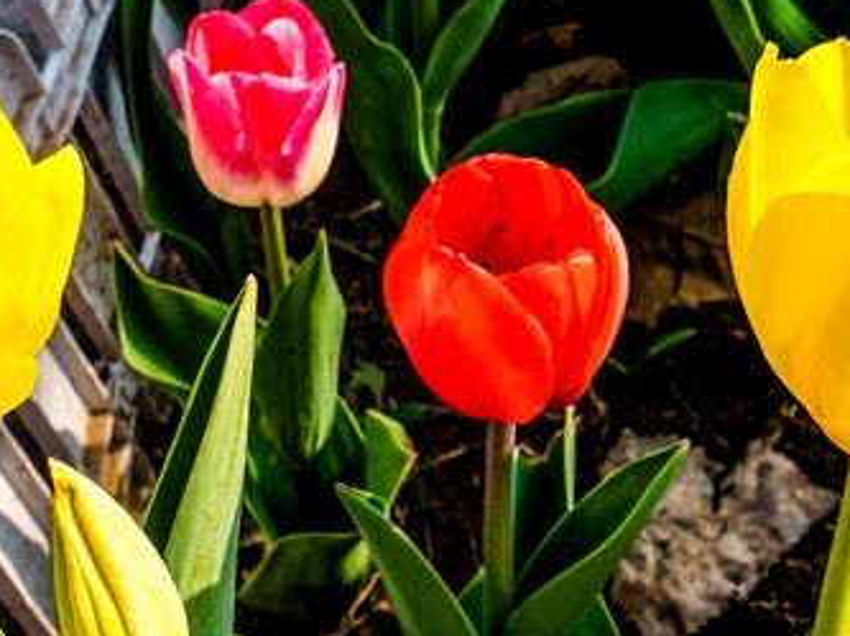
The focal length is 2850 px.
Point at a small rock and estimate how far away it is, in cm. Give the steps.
Pixel: (713, 537)
Opposite edges: (626, 616), (795, 463)
Size in pixels = sqrt((795 - 626)**2 + (616 - 463)**2) = 228 px
Physical size ~ 7.3 cm
Distance = focal length * physical size / size in pixels = 2850 * 7.3 / 228 = 91.2 cm
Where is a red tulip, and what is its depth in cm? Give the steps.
Pixel: (506, 287)
Opposite edges: (501, 420), (514, 159)
Size in pixels = sqrt((514 - 501)**2 + (420 - 159)**2) = 261 px
Physical size ~ 5.7 cm
Distance = focal length * physical size / size in pixels = 2850 * 5.7 / 261 = 62.2 cm
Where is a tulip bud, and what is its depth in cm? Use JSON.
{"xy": [116, 604], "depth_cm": 52.1}
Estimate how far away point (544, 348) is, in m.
0.619
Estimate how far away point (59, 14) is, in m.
0.898
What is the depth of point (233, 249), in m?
0.853
